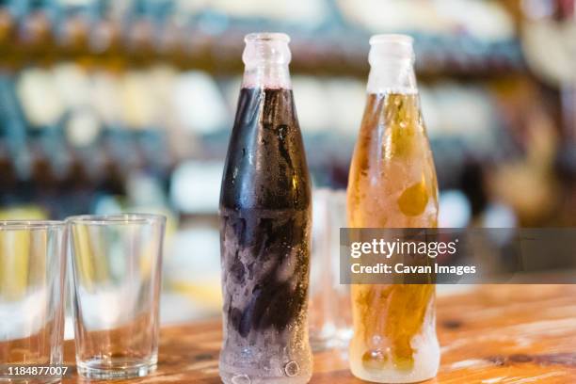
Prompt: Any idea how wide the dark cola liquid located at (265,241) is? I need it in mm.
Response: 50 mm

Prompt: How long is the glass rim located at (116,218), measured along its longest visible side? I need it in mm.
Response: 61 mm

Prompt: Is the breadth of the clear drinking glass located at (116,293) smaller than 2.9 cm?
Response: no

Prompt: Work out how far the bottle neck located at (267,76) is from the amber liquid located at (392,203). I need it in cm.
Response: 10.8 cm

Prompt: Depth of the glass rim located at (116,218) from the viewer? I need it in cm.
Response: 67.3 cm

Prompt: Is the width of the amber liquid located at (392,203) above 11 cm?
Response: no

